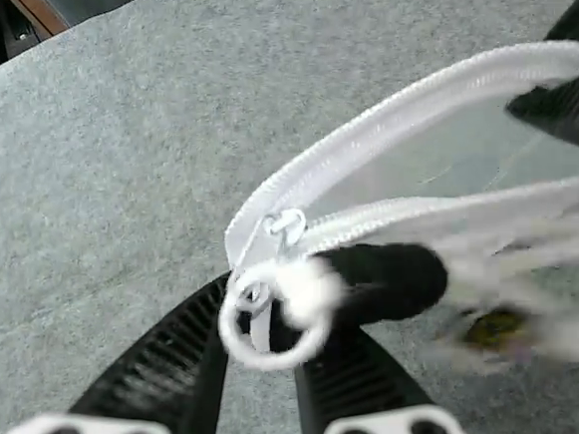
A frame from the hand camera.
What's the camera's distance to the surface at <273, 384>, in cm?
30.8 cm or so.
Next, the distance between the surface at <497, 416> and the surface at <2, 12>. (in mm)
1971 mm or so.
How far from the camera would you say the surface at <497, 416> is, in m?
It's 0.278 m away.
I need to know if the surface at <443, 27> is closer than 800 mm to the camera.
Yes.
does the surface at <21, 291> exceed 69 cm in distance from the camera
No.
